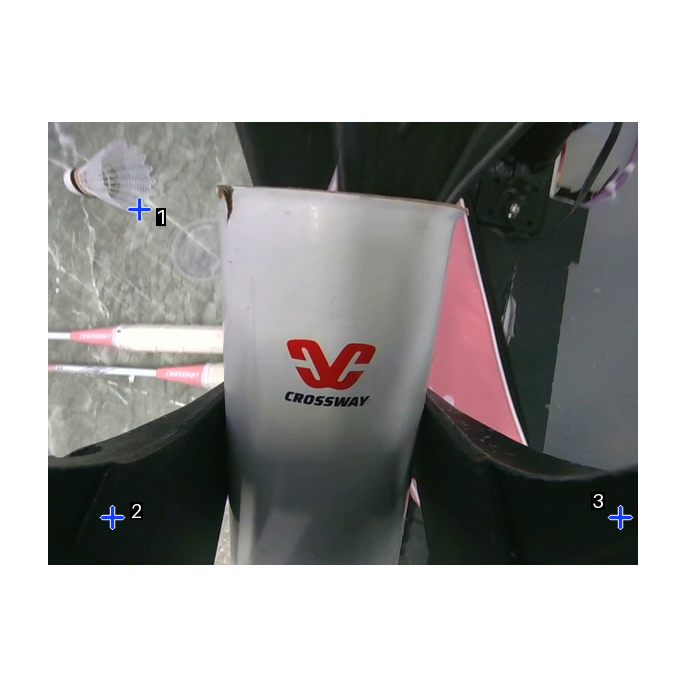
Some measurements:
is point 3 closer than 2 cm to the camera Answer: No
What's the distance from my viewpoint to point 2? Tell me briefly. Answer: Relative to the camera, point 2 sits at a depth of 6 cm.
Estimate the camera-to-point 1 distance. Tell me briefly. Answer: The distance from the camera to point 1 is 37 cm.
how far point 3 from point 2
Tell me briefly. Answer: A straight line from point 3 to point 2 would be 7 cm long.
